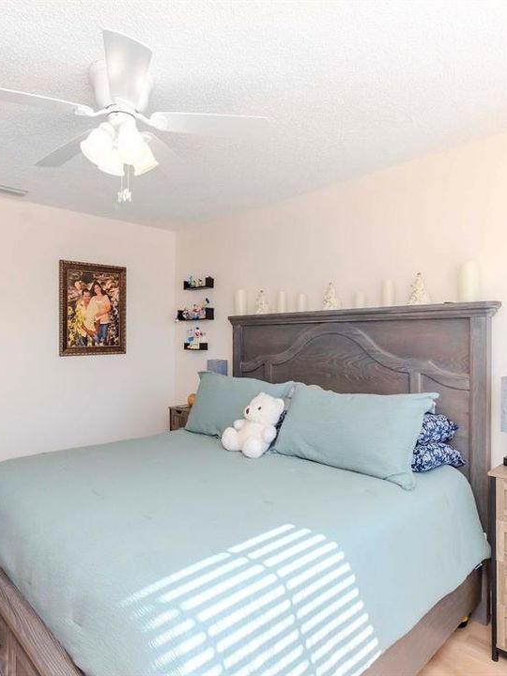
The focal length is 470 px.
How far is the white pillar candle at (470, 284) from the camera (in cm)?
243.4
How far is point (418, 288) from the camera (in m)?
2.656
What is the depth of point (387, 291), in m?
2.828
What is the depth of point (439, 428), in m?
2.387
